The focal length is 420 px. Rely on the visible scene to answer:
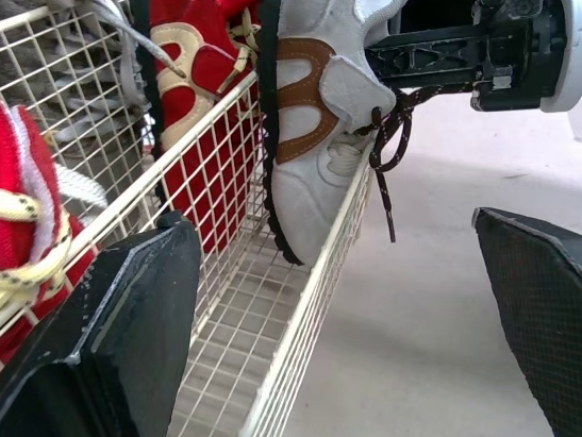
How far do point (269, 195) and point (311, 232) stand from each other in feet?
0.104

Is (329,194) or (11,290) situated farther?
(329,194)

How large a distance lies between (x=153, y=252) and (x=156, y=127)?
0.577 feet

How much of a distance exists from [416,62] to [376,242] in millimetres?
157

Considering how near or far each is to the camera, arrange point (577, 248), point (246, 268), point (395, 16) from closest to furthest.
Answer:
point (577, 248) → point (395, 16) → point (246, 268)

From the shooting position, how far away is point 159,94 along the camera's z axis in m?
0.222

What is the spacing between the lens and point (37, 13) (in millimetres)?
169

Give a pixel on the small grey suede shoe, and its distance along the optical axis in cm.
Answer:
[326,110], 20.3 cm

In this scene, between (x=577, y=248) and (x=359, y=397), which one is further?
(x=359, y=397)

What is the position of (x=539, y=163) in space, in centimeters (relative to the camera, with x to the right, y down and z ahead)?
(24.3, -5.4, 39.9)

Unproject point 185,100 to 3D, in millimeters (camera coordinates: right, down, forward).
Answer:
(-56, -63, 219)

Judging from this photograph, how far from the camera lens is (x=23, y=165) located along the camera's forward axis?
0.097m

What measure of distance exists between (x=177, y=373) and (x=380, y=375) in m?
0.184

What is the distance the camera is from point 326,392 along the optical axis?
0.763 ft

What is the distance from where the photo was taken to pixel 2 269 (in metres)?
0.092

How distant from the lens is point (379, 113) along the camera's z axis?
20.1 cm

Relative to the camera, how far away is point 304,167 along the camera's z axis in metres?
0.220

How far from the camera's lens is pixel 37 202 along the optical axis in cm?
9.7
